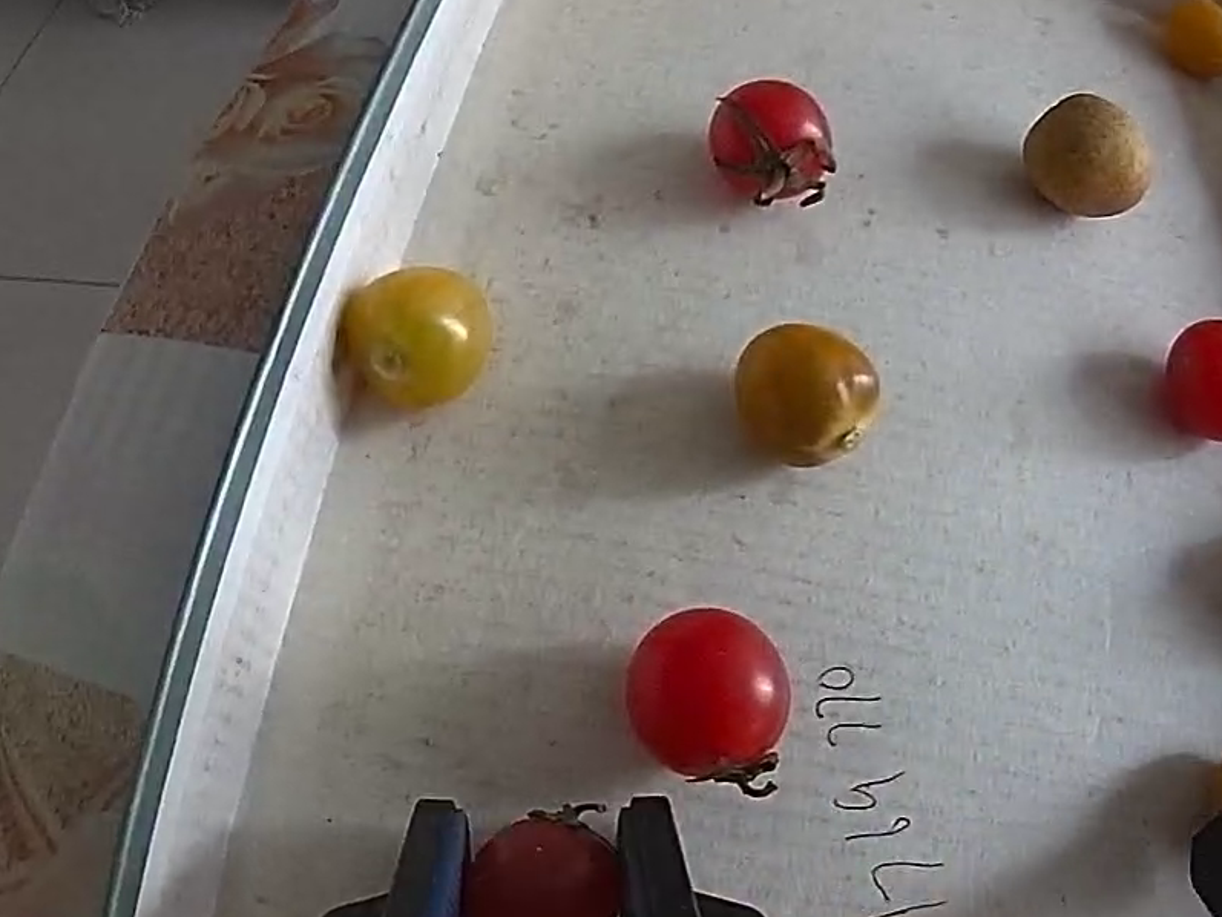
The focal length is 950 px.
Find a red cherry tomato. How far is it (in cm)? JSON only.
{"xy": [702, 689], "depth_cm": 11.7}
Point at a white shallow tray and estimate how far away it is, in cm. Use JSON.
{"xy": [1009, 606], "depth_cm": 13.8}
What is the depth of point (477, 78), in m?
0.17
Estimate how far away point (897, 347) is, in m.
0.15
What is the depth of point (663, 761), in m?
0.12
